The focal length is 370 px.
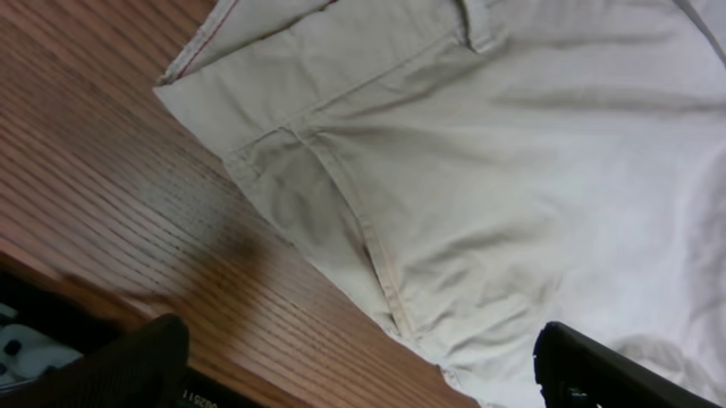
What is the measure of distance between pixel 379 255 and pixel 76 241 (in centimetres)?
17.4

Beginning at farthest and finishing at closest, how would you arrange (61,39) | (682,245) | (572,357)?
(682,245) > (61,39) > (572,357)

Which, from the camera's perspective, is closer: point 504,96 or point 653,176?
point 504,96

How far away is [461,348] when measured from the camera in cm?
25.0

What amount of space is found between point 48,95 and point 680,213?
371mm

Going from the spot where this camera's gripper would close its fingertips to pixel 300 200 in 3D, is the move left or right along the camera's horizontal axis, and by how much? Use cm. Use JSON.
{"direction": "left", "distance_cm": 3.6}

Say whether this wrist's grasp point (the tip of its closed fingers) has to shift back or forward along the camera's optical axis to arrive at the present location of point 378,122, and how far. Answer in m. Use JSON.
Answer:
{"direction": "forward", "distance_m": 0.104}

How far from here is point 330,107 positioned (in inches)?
7.62

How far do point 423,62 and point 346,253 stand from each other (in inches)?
4.54

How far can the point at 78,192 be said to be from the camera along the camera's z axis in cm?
19.7

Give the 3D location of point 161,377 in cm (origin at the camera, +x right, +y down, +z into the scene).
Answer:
(-4.7, 4.0, 8.5)

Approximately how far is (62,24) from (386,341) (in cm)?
25.0

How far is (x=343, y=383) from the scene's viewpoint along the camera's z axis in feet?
0.863

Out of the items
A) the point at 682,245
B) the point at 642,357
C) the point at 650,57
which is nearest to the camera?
the point at 650,57

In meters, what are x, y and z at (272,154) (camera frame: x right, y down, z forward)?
(-0.050, -0.027, 0.199)

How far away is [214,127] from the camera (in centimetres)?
19.0

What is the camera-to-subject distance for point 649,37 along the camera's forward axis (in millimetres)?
196

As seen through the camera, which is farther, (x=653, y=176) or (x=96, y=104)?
(x=653, y=176)

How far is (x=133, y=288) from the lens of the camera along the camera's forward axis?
22.0 centimetres

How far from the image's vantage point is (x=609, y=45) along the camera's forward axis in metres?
0.195

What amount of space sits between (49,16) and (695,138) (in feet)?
1.153

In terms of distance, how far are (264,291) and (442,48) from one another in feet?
0.572

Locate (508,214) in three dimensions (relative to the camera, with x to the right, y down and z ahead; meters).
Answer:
(0.089, 0.006, 0.227)

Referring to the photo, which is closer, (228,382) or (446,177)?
(446,177)

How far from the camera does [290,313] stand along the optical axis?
237 mm

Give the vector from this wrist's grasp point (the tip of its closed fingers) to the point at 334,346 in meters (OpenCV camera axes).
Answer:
(-0.020, 0.062, 0.155)

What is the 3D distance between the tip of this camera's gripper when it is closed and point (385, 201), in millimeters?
126
